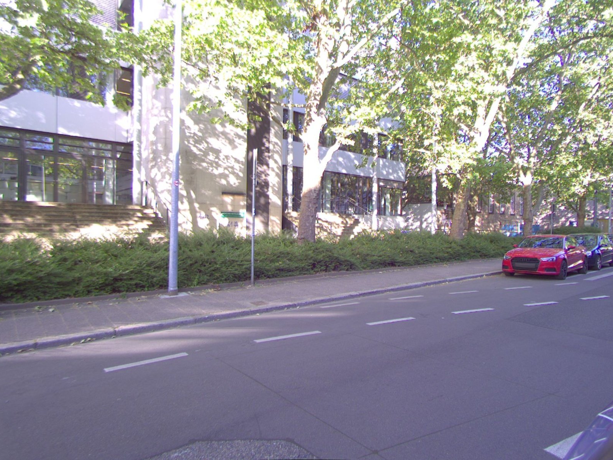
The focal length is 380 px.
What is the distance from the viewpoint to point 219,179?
57.7 ft

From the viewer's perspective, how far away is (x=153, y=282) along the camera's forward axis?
8040mm

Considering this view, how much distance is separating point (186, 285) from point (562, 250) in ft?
37.6

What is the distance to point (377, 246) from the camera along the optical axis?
13404 mm

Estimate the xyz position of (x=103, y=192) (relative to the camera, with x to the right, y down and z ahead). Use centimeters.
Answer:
(-1064, -188, 1987)

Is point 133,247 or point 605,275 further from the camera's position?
point 605,275

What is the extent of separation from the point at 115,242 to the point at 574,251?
13925 millimetres

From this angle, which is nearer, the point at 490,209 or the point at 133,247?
the point at 133,247

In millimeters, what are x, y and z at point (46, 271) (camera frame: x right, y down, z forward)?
(-4699, 718, 6868)

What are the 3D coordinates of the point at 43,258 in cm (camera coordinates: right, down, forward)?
(-503, 53, 726)

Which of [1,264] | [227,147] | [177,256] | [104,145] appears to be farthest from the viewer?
[104,145]

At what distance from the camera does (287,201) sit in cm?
2124

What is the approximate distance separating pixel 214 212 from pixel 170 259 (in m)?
9.67

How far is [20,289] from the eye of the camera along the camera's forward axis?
666 centimetres

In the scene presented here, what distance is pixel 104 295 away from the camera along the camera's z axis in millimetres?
7302

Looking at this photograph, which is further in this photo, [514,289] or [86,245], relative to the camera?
[514,289]

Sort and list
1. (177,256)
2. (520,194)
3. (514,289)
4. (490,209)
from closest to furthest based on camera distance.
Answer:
1. (177,256)
2. (514,289)
3. (520,194)
4. (490,209)

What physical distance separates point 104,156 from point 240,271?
1380 centimetres

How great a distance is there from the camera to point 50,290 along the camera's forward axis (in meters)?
6.87

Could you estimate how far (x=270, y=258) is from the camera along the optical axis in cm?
1021

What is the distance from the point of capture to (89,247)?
26.9 feet

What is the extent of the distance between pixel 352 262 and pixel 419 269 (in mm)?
2781

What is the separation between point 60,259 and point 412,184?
134 ft
